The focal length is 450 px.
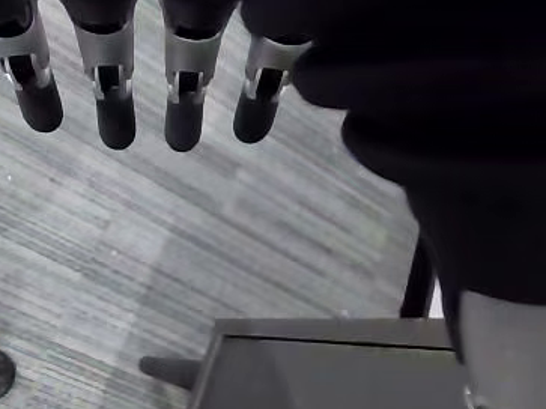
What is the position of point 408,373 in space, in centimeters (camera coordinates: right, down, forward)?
(6.9, 8.8, 25.1)

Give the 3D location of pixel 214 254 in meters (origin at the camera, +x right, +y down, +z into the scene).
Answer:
(-0.092, 0.078, 0.693)

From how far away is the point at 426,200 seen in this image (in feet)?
0.23

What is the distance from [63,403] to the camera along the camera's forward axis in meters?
0.54

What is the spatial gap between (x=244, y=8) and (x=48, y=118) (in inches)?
4.47

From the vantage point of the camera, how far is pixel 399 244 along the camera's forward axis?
36.28 inches

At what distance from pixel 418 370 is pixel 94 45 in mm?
218

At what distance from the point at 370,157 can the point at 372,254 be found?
0.83 m

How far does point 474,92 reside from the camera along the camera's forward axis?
0.06 metres

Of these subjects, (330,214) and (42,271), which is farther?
(330,214)

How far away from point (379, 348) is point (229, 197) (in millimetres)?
477

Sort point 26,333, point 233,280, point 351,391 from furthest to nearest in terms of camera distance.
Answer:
point 233,280 → point 26,333 → point 351,391

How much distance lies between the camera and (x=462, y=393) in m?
0.22

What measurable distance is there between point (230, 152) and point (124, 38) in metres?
0.60

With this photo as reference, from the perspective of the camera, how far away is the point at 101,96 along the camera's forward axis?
165 mm

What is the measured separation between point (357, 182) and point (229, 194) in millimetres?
276

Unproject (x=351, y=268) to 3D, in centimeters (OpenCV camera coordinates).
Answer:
(13.5, 11.4, 84.4)

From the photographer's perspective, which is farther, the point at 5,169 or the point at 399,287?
the point at 399,287

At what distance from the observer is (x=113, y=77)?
6.13 inches

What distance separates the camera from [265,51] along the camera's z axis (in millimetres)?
139

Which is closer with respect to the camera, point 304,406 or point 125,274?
point 304,406

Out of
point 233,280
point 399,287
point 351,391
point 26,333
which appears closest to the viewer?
point 351,391

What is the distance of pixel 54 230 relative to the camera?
1.864ft
